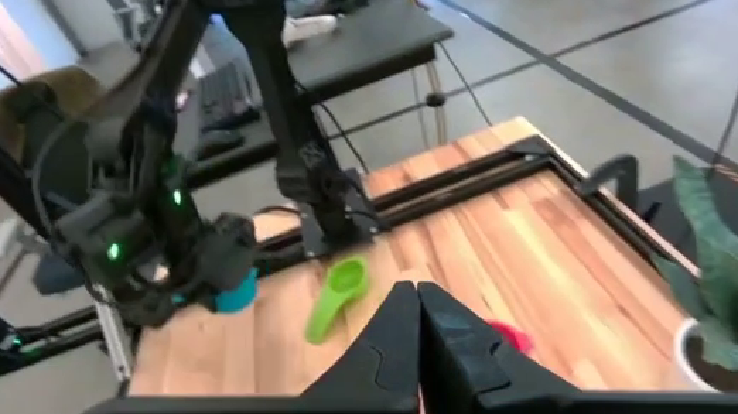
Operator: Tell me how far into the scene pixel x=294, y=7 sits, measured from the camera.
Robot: 1338 mm
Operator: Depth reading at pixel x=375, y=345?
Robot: 71 mm
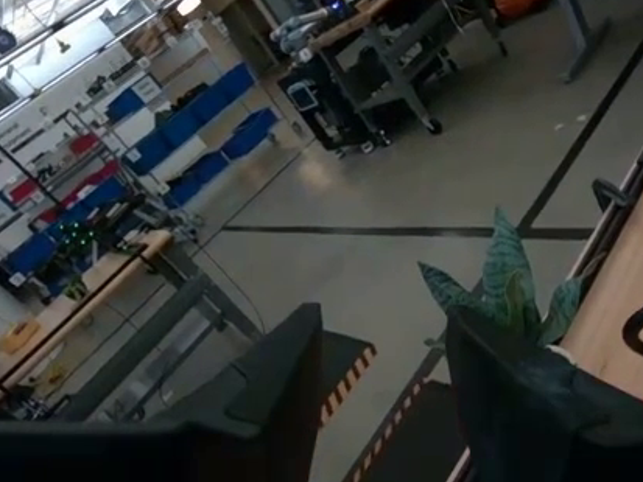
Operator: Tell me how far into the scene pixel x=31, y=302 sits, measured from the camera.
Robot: 3272 mm
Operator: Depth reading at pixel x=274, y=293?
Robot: 3327 mm
